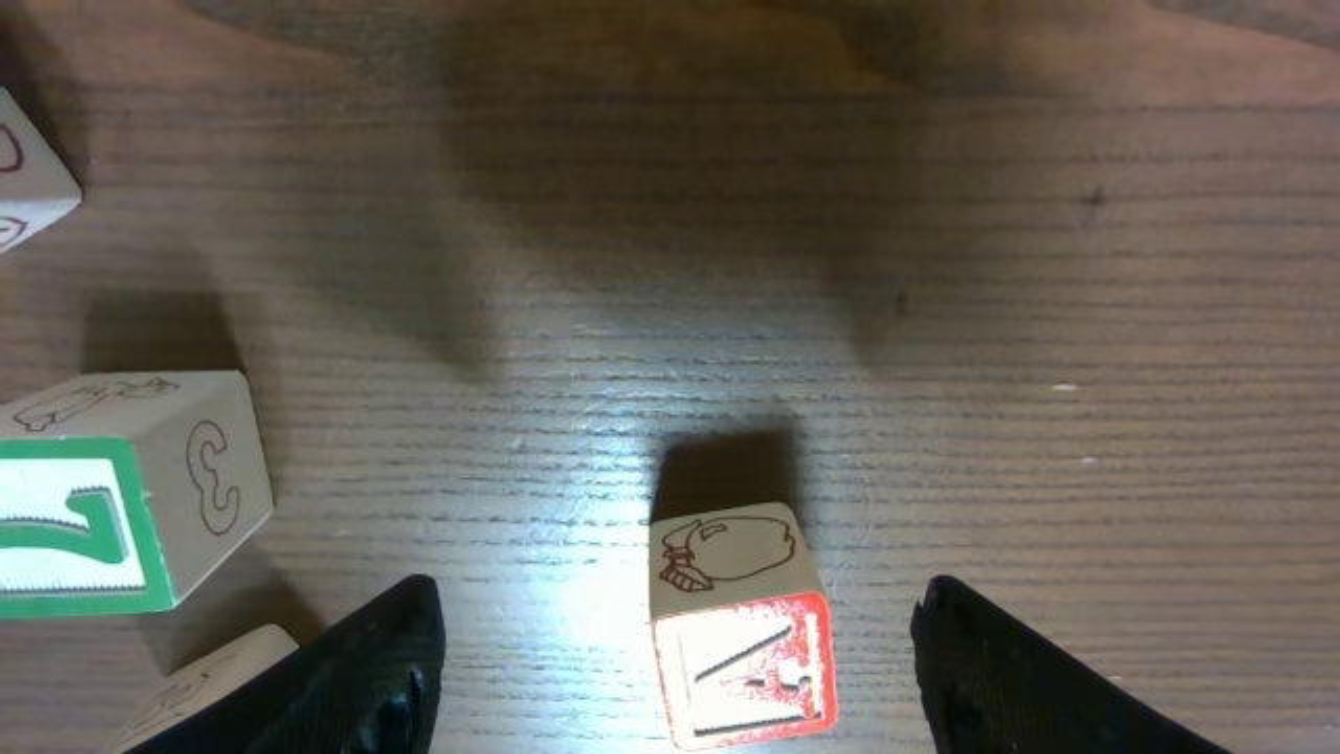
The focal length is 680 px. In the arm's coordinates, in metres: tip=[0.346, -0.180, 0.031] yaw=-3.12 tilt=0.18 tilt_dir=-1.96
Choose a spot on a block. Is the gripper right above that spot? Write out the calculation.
Block: pixel (738, 654)
Where the gripper would land: (656, 490)
Offset right in the picture ≈ 0.012 m
Offset up in the picture ≈ -0.013 m
Picture right, in the arm's axes = (cos(yaw), sin(yaw)) = (cos(-3.12), sin(-3.12)) = (-1.000, -0.022)
Picture up, in the arm's axes = (-sin(yaw), cos(yaw)) = (0.022, -1.000)
Move = offset right × picture right + offset up × picture up = 0.012 × (-1.000, -0.022) + (-0.013) × (0.022, -1.000) = (-0.012, 0.013) m
New position = tip + move = (0.346, -0.180) + (-0.012, 0.013) = (0.334, -0.167) m
Length of the move = √((-0.012)² + 0.013²) = 0.018 m
Lined up (within 0.02 m)? 0.018 < 0.02, so yes
